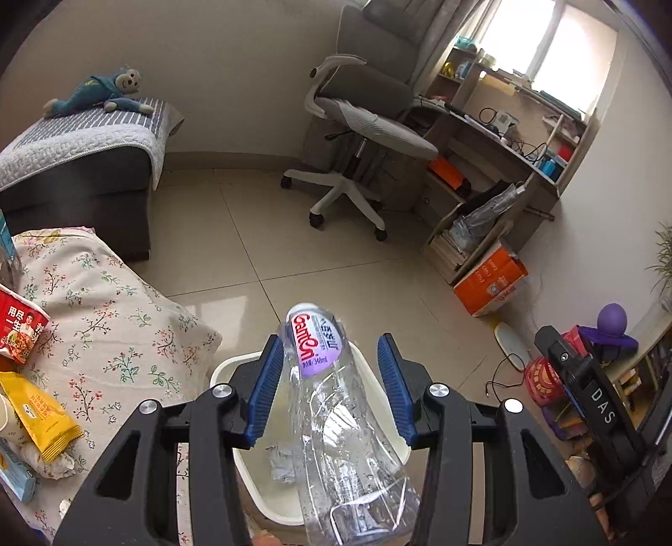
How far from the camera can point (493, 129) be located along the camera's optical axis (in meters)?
0.877

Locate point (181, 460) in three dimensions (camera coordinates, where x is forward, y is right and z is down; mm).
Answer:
(185, -155, 190)

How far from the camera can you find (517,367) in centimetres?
91.6

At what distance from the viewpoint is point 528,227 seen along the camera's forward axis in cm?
101.5

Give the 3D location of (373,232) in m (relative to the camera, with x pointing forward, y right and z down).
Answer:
(1.216, 0.204, -0.218)

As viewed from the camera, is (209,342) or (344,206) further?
(344,206)

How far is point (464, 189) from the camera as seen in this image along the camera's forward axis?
1225 millimetres

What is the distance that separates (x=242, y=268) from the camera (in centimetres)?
75.6

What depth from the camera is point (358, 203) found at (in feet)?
3.794

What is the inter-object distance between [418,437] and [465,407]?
0.70 inches

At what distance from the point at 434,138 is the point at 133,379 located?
1524mm

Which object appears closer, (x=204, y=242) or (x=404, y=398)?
(x=404, y=398)

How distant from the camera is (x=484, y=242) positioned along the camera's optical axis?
988 millimetres

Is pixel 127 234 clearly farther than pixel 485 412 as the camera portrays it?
Yes

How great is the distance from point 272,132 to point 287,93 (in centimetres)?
22.5

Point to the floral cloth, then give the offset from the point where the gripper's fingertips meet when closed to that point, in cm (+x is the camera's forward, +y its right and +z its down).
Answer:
(109, 302), offset (13.2, -30.9, -0.1)

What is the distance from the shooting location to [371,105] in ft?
3.288

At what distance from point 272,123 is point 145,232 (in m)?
0.867
